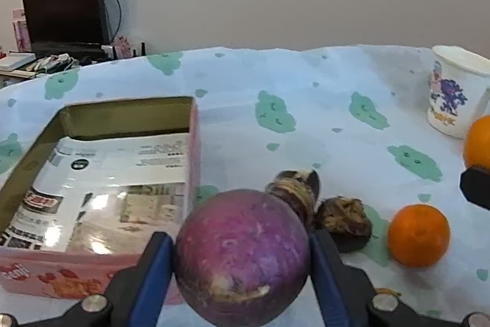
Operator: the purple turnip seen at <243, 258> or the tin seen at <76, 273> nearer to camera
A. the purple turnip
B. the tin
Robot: A.
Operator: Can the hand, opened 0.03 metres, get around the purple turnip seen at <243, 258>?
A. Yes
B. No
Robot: B.
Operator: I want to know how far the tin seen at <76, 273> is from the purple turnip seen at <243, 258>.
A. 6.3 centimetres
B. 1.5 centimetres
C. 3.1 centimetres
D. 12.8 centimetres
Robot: D.
